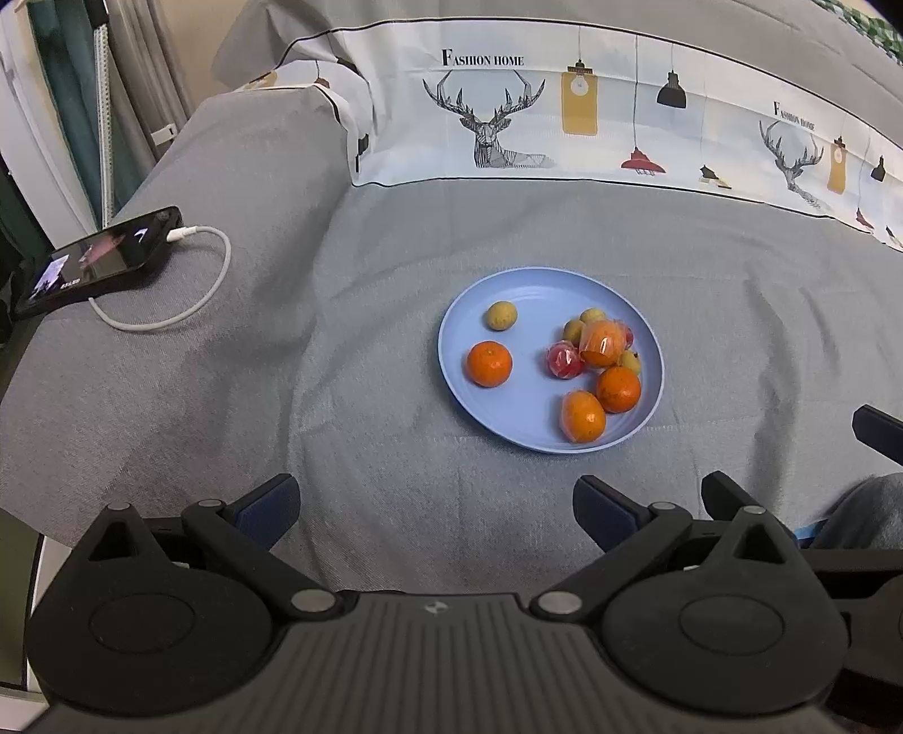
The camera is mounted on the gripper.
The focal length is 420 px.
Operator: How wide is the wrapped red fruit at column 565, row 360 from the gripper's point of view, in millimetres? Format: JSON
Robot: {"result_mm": 29}
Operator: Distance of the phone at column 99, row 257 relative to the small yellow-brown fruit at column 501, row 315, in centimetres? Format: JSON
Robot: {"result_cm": 33.6}
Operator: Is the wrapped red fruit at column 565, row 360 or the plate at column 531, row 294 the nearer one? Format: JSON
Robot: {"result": "wrapped red fruit"}
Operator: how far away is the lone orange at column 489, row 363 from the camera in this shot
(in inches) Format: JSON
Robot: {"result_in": 13.1}
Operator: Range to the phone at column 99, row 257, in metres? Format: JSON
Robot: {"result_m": 0.219}
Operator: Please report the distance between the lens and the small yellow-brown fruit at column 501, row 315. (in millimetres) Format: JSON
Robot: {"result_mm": 368}
